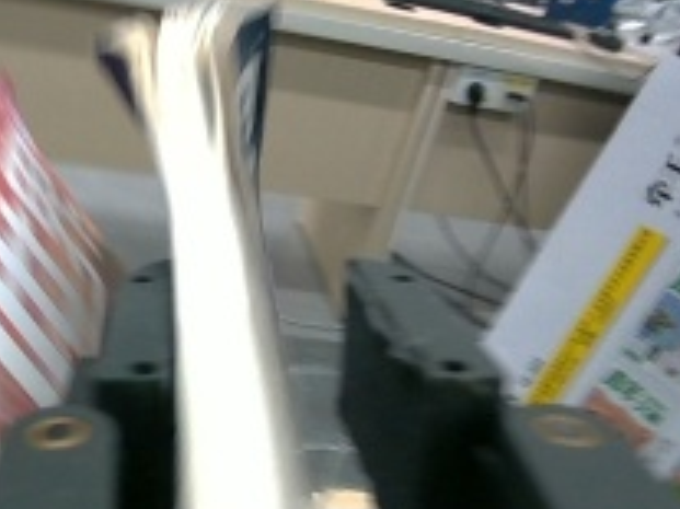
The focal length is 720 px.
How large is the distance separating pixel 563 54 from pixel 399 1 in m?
0.345

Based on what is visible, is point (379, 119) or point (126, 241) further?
point (126, 241)

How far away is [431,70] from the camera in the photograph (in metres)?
1.484

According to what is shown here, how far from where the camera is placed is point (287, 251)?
2.076 metres

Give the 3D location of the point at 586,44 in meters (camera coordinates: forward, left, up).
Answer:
(1.643, -0.513, 0.448)

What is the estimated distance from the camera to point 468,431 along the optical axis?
0.078 m

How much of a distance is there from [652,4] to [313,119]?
93.3cm

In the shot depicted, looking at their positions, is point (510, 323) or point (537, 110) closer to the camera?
point (510, 323)

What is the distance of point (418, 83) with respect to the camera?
1500mm

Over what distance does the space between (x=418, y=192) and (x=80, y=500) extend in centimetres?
158.6

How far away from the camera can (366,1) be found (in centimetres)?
147.3

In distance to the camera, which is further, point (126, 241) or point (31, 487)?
point (126, 241)

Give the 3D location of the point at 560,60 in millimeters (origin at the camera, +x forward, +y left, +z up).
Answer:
(1522, -426, 385)

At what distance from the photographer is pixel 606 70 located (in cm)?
155.3

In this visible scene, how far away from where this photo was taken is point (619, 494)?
0.066 metres

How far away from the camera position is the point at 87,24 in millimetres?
1265

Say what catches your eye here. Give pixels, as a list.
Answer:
- page block (221, 366)

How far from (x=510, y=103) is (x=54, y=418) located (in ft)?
5.131
